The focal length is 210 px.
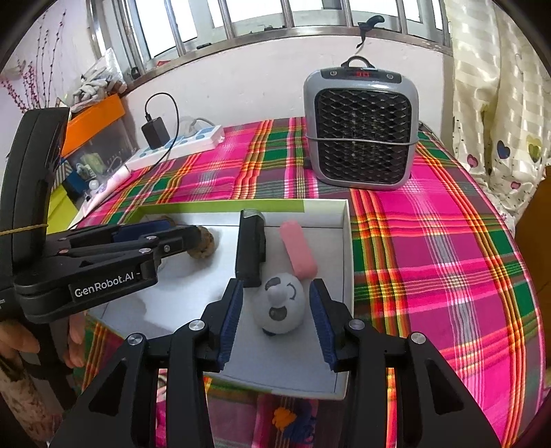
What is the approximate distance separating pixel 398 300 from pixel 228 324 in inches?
5.00

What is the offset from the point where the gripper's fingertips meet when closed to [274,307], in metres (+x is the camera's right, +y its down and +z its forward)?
(-0.001, 0.014, 0.003)

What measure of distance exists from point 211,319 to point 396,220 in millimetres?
187

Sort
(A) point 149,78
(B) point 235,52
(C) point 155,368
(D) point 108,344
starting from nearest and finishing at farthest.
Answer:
(C) point 155,368 → (D) point 108,344 → (B) point 235,52 → (A) point 149,78

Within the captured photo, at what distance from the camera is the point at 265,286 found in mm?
148

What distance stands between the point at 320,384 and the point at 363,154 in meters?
0.199

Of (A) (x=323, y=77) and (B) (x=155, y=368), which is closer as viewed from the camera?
(B) (x=155, y=368)

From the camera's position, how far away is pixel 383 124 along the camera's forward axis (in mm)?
158

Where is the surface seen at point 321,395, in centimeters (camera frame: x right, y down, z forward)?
(2.4, 8.2, 8.1)

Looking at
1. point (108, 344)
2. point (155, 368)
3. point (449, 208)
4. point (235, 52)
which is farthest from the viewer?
point (235, 52)

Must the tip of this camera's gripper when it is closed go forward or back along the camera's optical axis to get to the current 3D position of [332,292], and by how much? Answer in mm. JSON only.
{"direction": "forward", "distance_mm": 22}

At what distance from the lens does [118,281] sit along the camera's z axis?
0.255 feet

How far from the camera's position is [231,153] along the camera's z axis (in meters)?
0.347

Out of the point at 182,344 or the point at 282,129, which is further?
the point at 282,129

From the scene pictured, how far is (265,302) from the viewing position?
13.7cm

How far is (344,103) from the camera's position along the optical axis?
0.518ft

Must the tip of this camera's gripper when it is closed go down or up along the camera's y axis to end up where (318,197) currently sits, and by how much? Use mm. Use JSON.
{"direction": "up", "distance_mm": 74}

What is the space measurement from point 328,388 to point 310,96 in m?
0.236

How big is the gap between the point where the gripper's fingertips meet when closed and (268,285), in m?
0.018

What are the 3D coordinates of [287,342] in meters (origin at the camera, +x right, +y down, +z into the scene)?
(0.009, 0.077, 0.134)

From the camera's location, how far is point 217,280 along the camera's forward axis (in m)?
0.178

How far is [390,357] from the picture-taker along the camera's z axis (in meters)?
0.060

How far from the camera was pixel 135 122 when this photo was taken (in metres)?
0.494

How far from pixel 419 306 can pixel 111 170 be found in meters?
0.704

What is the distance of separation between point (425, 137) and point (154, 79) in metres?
0.668

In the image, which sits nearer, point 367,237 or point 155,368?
point 155,368

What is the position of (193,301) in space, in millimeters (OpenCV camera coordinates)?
(-70, 61, 167)
